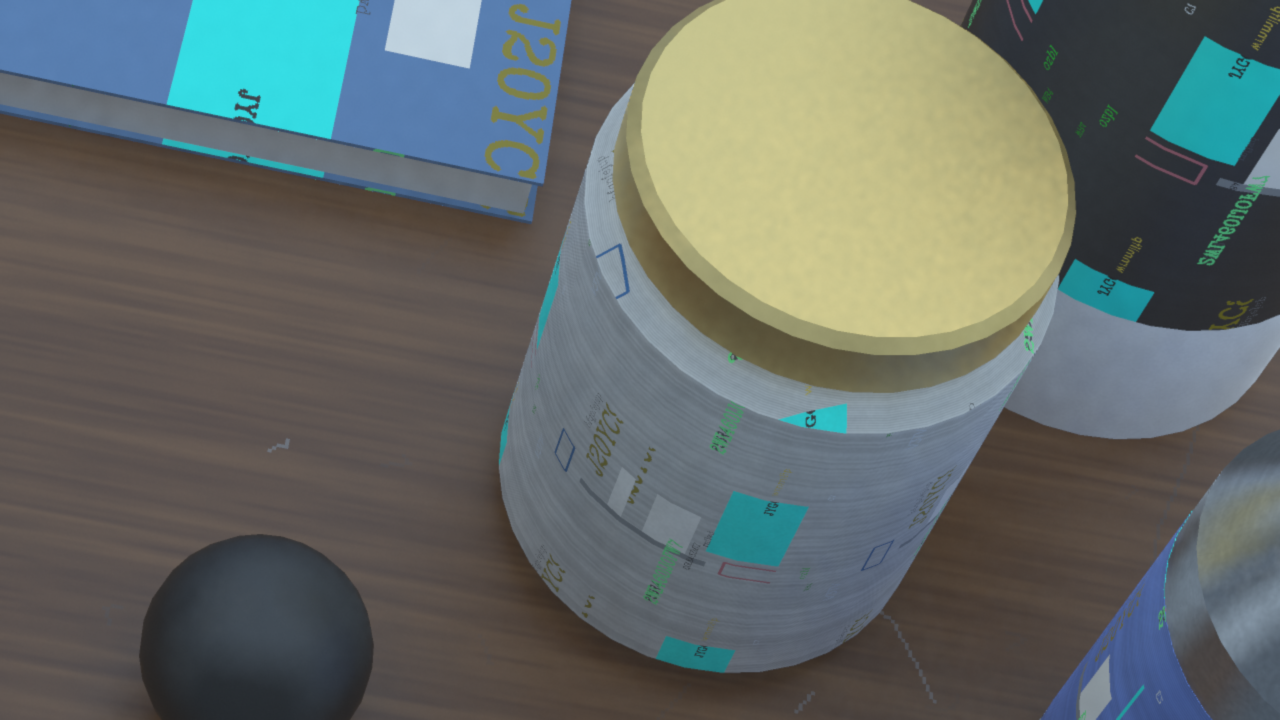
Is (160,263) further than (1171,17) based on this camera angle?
Yes

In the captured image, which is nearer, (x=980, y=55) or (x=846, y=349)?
(x=846, y=349)

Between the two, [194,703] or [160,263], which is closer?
[194,703]

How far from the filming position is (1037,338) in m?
0.47

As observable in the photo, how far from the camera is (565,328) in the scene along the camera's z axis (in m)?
0.48

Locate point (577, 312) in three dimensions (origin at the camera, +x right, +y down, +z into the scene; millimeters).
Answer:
(-10, -8, 474)

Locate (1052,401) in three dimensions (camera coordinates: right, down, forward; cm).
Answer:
(8.2, 0.8, 56.7)

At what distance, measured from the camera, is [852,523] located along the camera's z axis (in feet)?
1.57

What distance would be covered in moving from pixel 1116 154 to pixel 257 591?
171mm

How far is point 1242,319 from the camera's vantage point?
54.4 centimetres

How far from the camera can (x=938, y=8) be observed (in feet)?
2.07

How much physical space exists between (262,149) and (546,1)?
69mm

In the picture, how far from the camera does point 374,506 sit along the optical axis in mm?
531

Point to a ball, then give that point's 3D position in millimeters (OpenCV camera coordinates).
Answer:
[256, 635], at (-63, 45, 468)

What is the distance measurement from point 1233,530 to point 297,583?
0.503ft

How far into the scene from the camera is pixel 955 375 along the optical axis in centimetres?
45.2

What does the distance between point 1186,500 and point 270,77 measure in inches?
7.94

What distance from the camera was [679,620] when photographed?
0.51 m
